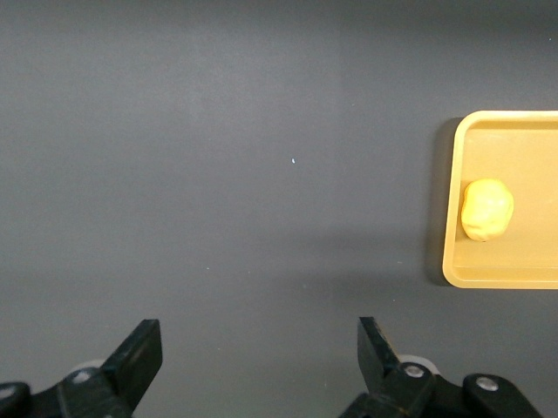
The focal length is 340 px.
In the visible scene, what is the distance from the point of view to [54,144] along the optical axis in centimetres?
52.2

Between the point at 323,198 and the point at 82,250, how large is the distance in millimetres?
403

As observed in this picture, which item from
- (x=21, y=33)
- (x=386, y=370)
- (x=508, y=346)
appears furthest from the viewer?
(x=508, y=346)

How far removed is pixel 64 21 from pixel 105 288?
1.360 feet

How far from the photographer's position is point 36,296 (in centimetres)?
56.9

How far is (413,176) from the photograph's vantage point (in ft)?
1.69

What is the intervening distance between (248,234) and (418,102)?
325 mm

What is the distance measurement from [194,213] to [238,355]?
0.26m

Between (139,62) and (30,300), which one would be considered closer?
(139,62)

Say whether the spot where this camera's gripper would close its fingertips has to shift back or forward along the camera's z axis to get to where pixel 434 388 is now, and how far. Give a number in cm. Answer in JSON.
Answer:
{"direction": "back", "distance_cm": 6.5}

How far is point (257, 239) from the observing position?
0.54 meters

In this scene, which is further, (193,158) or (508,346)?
(508,346)

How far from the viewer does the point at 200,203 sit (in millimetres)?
533

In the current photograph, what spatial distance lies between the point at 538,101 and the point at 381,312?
0.40 m

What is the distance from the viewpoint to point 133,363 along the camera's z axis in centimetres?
12.2

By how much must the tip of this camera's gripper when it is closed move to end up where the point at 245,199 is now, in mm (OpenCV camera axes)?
(-46, -82, 366)

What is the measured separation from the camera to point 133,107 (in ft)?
1.67

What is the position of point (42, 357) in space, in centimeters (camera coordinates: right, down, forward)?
(-42.1, 25.5, 58.9)

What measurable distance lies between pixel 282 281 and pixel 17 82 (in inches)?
20.06

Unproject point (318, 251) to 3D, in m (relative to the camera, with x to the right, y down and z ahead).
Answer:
(0.059, 0.062, 0.541)

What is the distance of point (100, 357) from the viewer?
587 mm

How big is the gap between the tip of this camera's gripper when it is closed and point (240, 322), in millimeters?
425

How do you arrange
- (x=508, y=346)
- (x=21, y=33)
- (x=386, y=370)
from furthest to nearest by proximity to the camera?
(x=508, y=346)
(x=21, y=33)
(x=386, y=370)

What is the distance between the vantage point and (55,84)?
1.659ft

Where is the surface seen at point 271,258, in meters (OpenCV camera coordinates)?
(-0.016, 0.073, 0.546)

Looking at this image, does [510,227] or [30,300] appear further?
[30,300]

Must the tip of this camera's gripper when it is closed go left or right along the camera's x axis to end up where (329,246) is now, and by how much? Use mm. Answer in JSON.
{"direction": "right", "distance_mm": 86}
